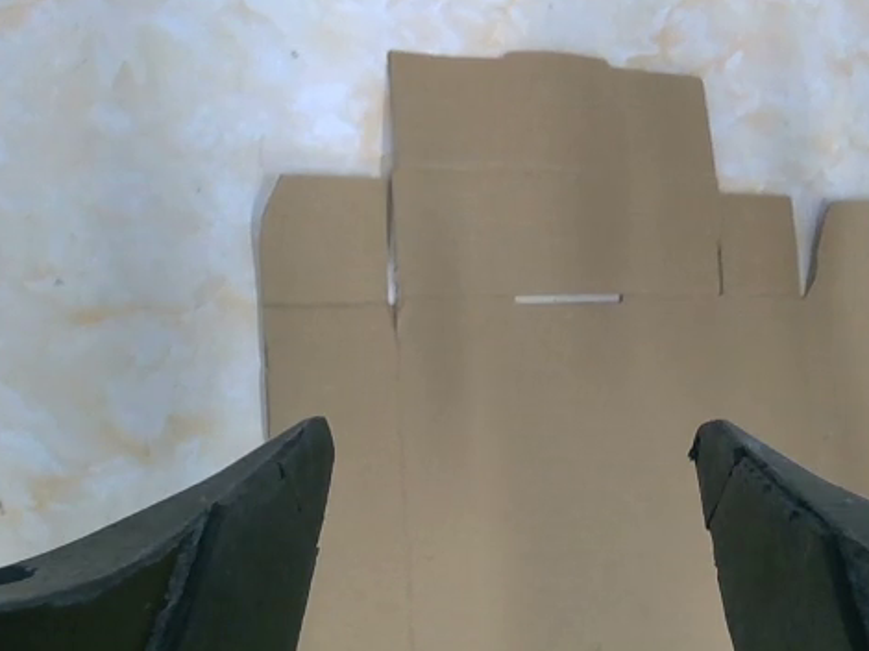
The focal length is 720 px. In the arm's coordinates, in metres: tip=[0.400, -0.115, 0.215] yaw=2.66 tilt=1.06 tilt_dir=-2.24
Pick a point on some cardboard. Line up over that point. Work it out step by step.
Cardboard: at (514, 631)
Going straight down, the gripper lands at: (394, 450)
Gap right in the image: about 0.061 m
Gap up in the image: about -0.087 m
Image right, in the arm's axes = (cos(yaw), sin(yaw)) = (cos(2.66), sin(2.66)) = (-0.886, 0.463)
Image up, in the arm's axes = (-sin(yaw), cos(yaw)) = (-0.463, -0.886)
Move = gap right * image right + gap up * image up = 0.061 * (-0.886, 0.463) + (-0.087) * (-0.463, -0.886) = (-0.014, 0.105) m
Target = tip + move = (0.400, -0.115) + (-0.014, 0.105) = (0.386, -0.010) m
Length of the move = sqrt((-0.014)^2 + 0.105^2) = 0.106 m
Already lined up (within 0.02 m)? 0.106 >= 0.02, so no
